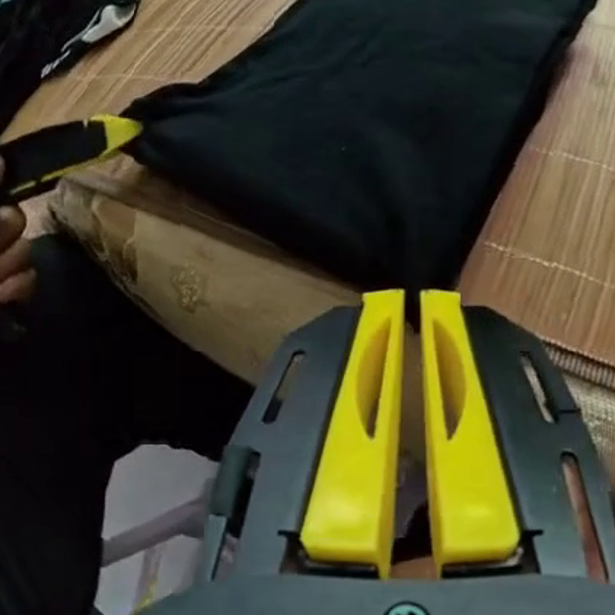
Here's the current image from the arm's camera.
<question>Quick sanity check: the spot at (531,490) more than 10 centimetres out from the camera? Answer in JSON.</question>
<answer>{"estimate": false}</answer>
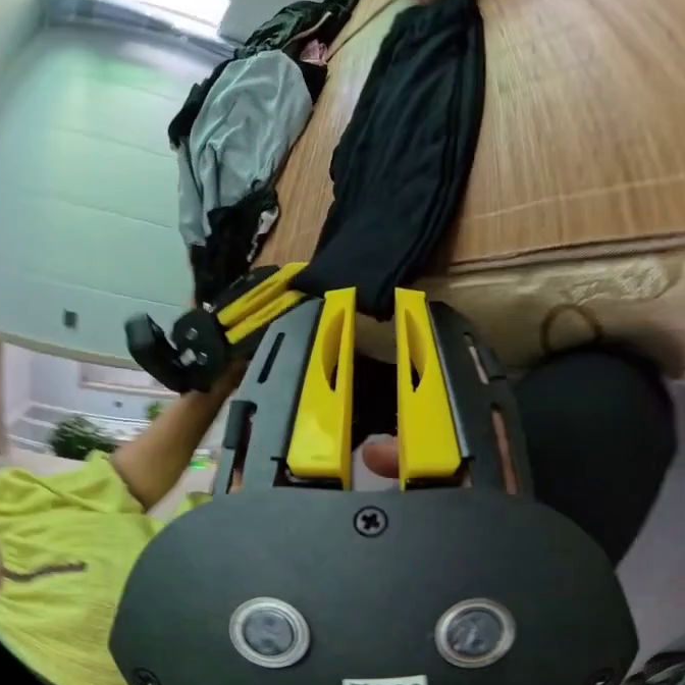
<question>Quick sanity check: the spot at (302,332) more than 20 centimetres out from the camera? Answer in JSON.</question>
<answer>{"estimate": false}</answer>
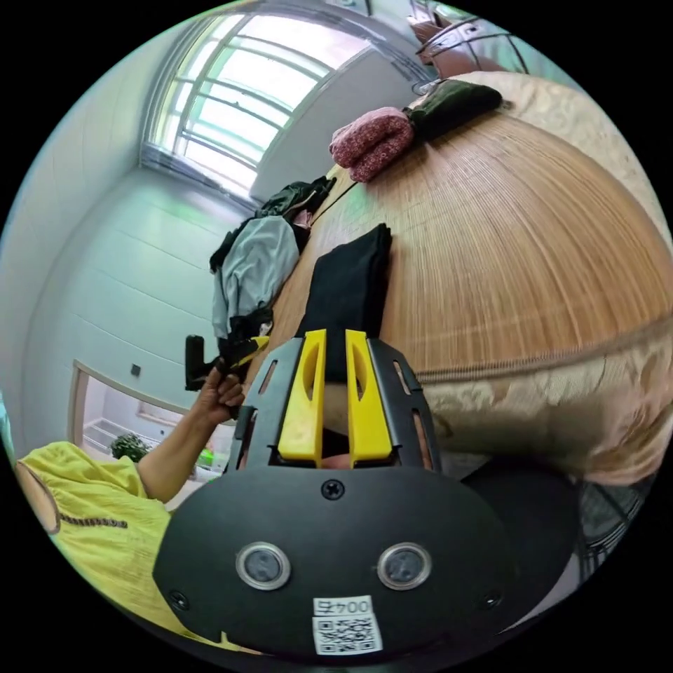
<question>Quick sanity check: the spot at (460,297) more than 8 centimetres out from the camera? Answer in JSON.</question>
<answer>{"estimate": true}</answer>
